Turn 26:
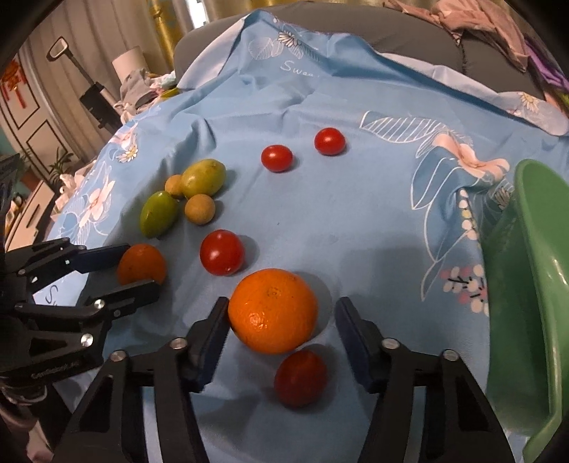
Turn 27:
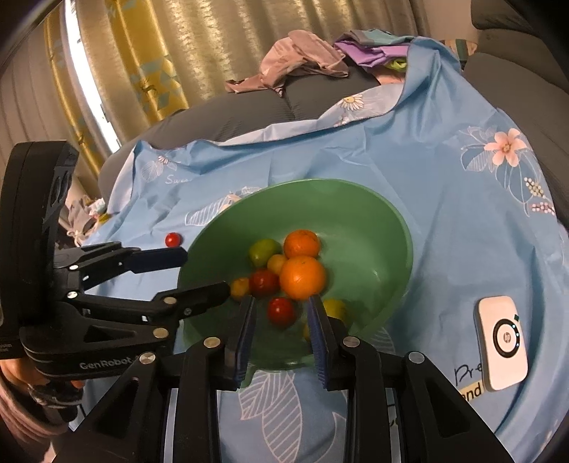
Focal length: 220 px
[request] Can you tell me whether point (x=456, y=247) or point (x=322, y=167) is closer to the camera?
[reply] Point (x=456, y=247) is closest.
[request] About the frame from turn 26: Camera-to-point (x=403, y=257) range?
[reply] Approximately 13.5 centimetres.
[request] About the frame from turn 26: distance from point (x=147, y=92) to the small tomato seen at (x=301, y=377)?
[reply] I'd say 76.3 centimetres.
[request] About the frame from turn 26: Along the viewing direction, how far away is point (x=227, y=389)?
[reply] 10.4 centimetres or so.
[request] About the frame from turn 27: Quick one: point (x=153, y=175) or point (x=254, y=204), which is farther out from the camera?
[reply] Point (x=153, y=175).
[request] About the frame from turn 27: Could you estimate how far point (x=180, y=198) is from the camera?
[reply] Depth: 49.4 centimetres.
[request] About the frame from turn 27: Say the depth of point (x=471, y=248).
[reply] Maybe 20.3 centimetres.
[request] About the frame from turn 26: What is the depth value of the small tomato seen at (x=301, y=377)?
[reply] 9.1 centimetres or so.
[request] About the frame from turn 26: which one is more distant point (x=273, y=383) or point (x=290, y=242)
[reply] Point (x=290, y=242) is more distant.
